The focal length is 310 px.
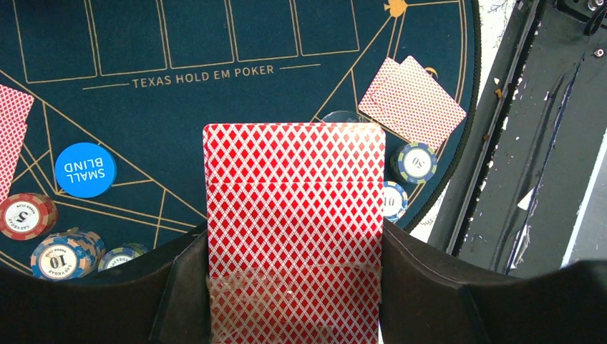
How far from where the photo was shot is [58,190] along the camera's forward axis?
0.277 meters

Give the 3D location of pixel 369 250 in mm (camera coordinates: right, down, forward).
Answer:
(24, 28, 113)

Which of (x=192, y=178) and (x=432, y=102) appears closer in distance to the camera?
(x=192, y=178)

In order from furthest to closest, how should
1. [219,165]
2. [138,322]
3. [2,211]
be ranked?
[2,211] → [219,165] → [138,322]

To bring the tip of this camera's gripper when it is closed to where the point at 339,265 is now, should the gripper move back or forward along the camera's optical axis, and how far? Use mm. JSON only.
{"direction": "back", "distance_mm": 38}

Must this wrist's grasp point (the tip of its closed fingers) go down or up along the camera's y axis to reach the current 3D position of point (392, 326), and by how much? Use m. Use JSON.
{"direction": "down", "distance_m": 0.032}

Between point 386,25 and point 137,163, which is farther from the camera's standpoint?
point 386,25

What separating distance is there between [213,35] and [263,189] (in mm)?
245

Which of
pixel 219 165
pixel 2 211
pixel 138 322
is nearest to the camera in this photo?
pixel 138 322

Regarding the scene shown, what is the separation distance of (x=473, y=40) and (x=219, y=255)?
1.151 ft

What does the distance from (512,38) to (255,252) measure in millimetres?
392

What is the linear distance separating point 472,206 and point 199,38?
0.331 metres

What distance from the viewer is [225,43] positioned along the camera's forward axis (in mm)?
295

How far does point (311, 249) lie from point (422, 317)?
43 mm

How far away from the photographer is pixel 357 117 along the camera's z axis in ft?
1.015

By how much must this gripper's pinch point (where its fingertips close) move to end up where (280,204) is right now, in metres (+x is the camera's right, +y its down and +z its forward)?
(-0.006, -0.009, -0.042)

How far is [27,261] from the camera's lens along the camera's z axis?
0.273 meters

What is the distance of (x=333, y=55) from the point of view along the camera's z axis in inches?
12.14

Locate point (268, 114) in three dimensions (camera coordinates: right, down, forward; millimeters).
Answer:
(-36, -59, 301)

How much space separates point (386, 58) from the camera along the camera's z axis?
314 millimetres

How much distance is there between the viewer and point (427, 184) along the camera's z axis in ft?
1.052

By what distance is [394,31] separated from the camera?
31.6cm

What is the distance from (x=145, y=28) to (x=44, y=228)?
201 millimetres

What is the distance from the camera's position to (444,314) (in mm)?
67

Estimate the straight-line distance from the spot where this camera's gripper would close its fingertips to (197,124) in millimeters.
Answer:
187

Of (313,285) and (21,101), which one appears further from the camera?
(21,101)

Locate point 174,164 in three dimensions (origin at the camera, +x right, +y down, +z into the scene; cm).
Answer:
(-12.3, -1.0, 29.0)
